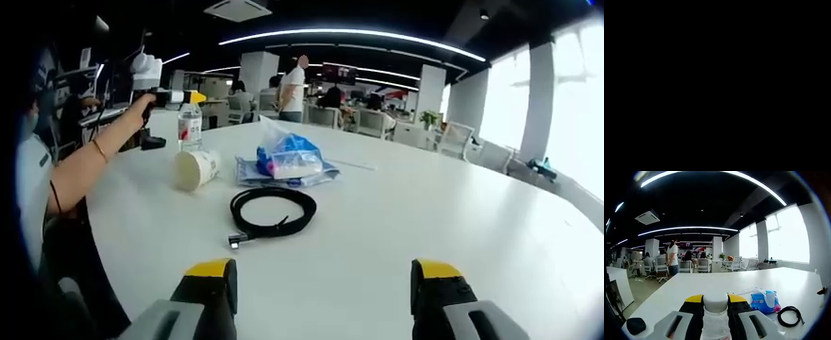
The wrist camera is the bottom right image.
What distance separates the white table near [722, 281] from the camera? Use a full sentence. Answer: The distance from the camera to the white table near [722, 281] is 2.1 feet.
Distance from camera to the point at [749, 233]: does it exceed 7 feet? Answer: yes
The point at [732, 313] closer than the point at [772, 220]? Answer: yes
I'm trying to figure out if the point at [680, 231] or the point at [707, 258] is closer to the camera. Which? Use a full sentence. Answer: Of the point at [680, 231] and the point at [707, 258], the lower depth value goes to the point at [707, 258].
